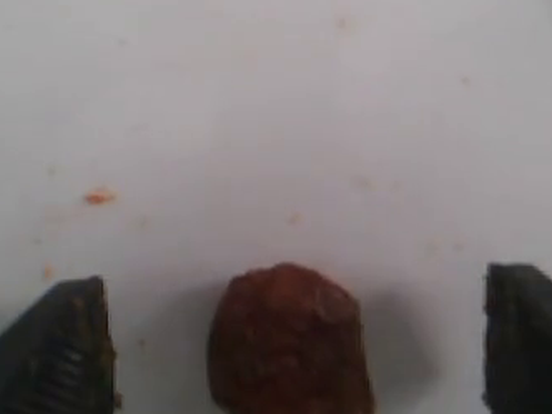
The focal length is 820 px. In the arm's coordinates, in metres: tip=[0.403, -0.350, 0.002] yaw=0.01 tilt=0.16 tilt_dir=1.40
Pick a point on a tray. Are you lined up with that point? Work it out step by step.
Tray: at (381, 19)
Spot straight below the gripper: (292, 332)
Gap right in the picture ≈ 0.014 m
Gap up in the picture ≈ 0.044 m
Picture right, in the arm's axes = (cos(yaw), sin(yaw)) = (cos(0.01), sin(0.01)) = (1.000, 0.010)
Picture up, in the arm's axes = (-sin(yaw), cos(yaw)) = (-0.010, 1.000)
Move = gap right × picture right + gap up × picture up = 0.014 × (1.000, 0.010) + 0.044 × (-0.010, 1.000) = (0.014, 0.044) m
Goal = tip + move = (0.403, -0.350) + (0.014, 0.044) = (0.417, -0.306) m
Distance to move = √(0.014² + 0.044²) = 0.046 m
Lined up (within 0.02 m)? 0.046 ≥ 0.02, so no
